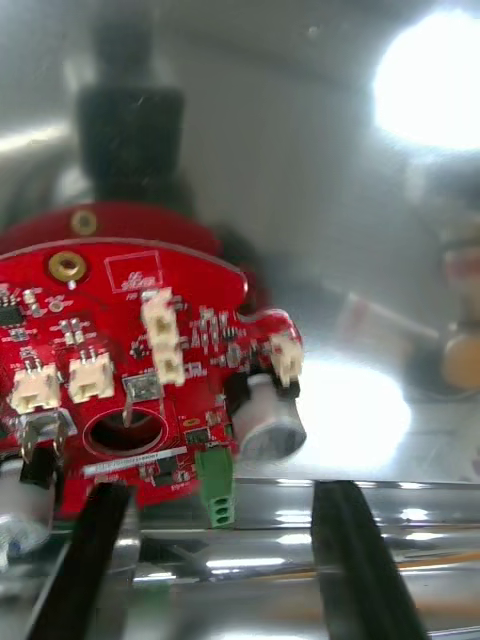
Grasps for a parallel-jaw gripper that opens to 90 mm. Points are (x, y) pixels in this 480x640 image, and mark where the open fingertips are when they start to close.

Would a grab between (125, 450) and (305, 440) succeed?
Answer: No

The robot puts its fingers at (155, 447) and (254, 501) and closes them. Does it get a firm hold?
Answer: Yes

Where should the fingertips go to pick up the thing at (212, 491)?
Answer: [[154, 477], [266, 471]]

